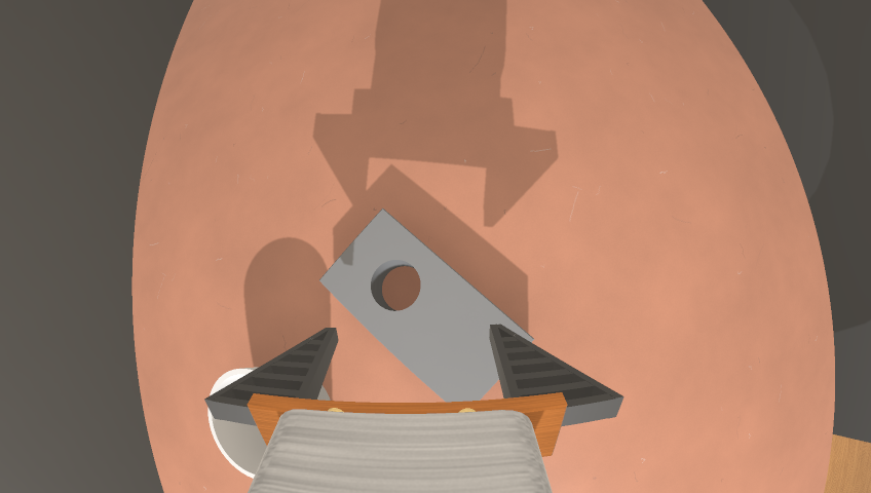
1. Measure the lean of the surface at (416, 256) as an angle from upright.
90 deg
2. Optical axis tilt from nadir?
14 deg
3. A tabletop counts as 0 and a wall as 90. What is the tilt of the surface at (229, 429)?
86 deg
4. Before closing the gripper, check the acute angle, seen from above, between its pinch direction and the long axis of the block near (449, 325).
44 deg
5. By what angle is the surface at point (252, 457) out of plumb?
4 deg
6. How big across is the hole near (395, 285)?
0.024m
